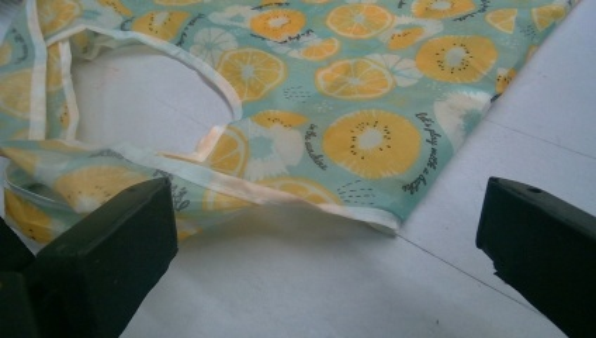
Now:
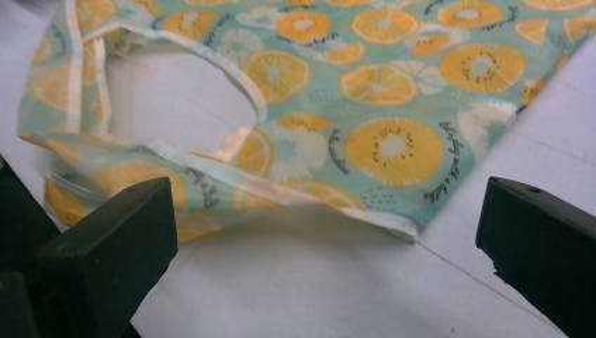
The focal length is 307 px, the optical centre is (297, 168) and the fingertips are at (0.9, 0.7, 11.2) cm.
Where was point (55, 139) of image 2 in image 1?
[13, 147]
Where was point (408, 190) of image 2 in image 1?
[387, 183]
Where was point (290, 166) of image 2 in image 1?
[266, 164]
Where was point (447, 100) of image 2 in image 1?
[423, 91]
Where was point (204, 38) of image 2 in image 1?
[176, 38]
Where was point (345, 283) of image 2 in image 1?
[327, 281]
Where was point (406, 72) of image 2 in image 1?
[382, 65]
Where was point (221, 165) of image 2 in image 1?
[193, 166]
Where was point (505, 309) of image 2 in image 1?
[487, 297]
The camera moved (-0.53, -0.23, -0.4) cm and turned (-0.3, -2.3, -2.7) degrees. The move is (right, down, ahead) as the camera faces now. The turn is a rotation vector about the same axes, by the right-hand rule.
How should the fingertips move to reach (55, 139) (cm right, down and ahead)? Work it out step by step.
Same point in image 1: (13, 147)
Lens distortion: small
Without the rotation = (13, 147) rotated by (0.3, 2.3, 2.7) degrees = (36, 134)
Parallax in x = 36 - 55 = -19 px
Pixels from centre = 36 - 297 = -261 px
Depth = (focal length * move right - pixels from centre * move ahead) / parallax = (307 * (-0.53) - (-261) * (-0.4)) / (-19) = (-162.71 - 104.4) / (-19) = -267.11 / (-19) = 14.1 cm
Right of the camera ≈ -11.3 cm
Down from the camera ≈ -1.4 cm
Offset = (right, down, depth) - fingertips = (-11.3, -1.4, 14.1) - (0.9, 0.7, 11.2) = (-12.2, -2.1, 2.9) cm
Would the fingertips close on that exact spot? no
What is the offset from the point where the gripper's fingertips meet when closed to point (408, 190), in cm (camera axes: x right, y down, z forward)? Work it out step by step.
Same point in image 1: (387, 183)
Lens distortion: small
Without the rotation = (387, 183) rotated by (0.3, 2.3, 2.7) degrees = (400, 186)
Parallax in x = 400 - 408 = -8 px, too small to triangulate
Depth by eye ≈ 14.3 cm
Right of the camera = (x - centre x) * depth / focal length = (408 - 297) * 14.3 / 307 = 5.2 cm
Down from the camera = (y - centre y) * depth / focal length = (190 - 168) * 14.3 / 307 = 1.0 cm
Offset = (right, down, depth) - fingertips = (5.2, 1.0, 14.3) - (0.9, 0.7, 11.2) = (4.3, 0.3, 3.1) cm
Would the fingertips close on that exact spot? no
